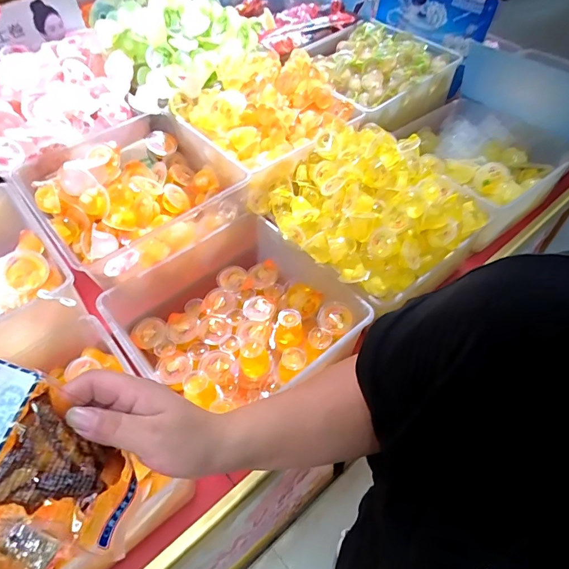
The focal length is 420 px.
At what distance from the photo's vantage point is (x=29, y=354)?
0.586 metres

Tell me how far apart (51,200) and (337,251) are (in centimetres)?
47.5

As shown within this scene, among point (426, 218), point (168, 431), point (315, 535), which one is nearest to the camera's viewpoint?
point (168, 431)

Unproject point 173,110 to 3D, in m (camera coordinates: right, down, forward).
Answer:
(-0.216, -0.339, 0.827)

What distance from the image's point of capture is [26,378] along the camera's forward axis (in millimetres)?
238

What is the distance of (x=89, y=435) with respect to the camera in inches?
9.93

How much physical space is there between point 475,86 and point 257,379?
2.673 ft

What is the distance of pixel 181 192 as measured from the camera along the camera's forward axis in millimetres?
784

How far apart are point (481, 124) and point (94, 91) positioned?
0.821 m

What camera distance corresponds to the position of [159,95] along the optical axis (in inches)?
33.67

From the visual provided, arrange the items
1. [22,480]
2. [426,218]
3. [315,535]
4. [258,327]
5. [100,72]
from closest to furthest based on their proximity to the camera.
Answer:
[22,480] → [426,218] → [258,327] → [100,72] → [315,535]

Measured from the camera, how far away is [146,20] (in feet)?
2.949

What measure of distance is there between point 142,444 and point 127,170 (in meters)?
0.636

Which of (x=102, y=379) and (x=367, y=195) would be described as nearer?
(x=102, y=379)

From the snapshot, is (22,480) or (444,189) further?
(444,189)

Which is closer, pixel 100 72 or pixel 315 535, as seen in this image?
pixel 100 72

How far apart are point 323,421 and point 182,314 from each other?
43.0 cm

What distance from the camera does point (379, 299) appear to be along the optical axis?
62.1 centimetres

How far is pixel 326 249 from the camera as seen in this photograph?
64.4cm

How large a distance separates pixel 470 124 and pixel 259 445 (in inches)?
35.33

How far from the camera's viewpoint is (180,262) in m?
0.693

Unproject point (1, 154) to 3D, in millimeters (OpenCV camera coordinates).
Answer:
(-487, -224, 735)

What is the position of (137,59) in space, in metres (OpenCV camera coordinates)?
(-0.312, -0.478, 0.906)
